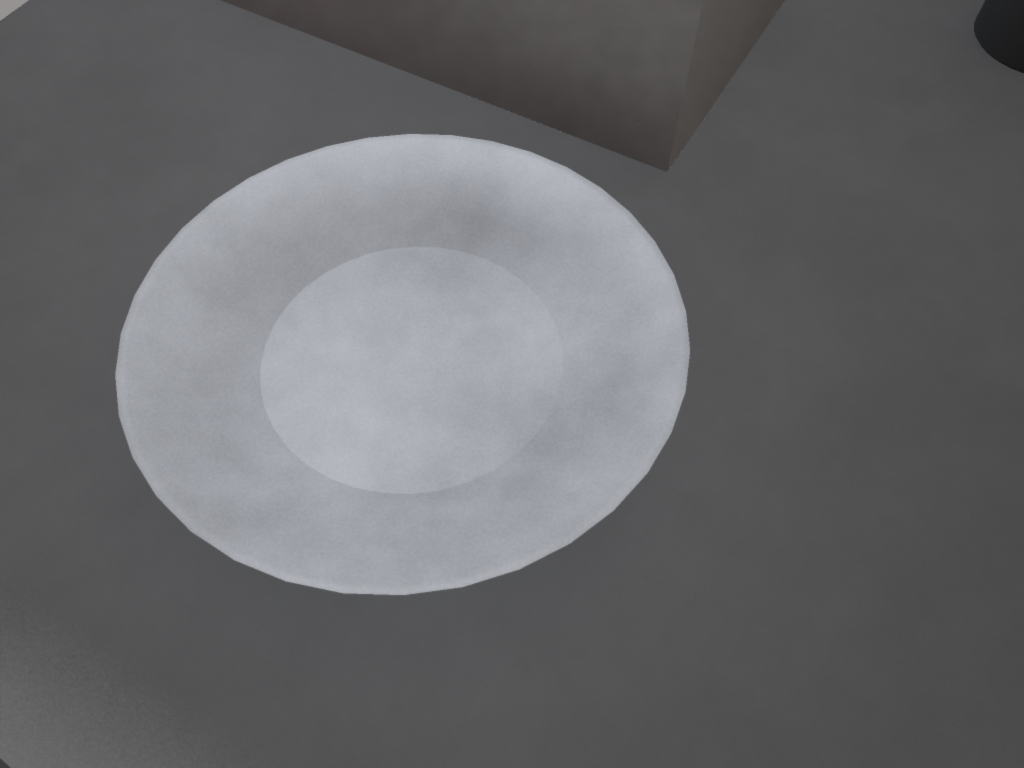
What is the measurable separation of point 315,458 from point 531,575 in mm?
75

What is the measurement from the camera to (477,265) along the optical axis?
0.30 metres

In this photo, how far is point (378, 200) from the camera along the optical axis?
12.25 inches

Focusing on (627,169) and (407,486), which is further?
(627,169)

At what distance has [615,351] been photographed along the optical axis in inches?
10.80

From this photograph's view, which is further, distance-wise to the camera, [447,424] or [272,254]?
[272,254]

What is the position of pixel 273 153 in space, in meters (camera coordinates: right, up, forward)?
(-0.096, 0.093, 0.343)

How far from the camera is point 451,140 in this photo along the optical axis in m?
0.31

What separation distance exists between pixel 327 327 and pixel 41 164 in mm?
150

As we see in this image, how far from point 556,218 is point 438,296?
51 mm

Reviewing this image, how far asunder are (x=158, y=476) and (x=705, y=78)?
243mm

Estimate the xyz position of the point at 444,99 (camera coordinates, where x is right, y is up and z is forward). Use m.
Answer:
(-0.029, 0.121, 0.362)

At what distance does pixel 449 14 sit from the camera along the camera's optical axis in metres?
0.34

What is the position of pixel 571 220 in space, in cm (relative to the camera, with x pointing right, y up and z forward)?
(2.1, 5.8, 30.0)

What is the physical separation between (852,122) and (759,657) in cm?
23.5

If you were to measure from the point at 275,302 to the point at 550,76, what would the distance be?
140mm

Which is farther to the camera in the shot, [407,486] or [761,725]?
[407,486]

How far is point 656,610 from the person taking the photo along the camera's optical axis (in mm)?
240

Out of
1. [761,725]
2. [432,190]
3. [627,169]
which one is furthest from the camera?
[627,169]

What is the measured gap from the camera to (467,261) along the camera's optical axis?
0.31 m

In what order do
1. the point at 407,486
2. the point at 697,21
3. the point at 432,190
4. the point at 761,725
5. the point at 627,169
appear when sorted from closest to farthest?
the point at 761,725, the point at 407,486, the point at 697,21, the point at 432,190, the point at 627,169

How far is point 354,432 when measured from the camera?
0.27 meters

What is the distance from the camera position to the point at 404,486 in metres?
0.26
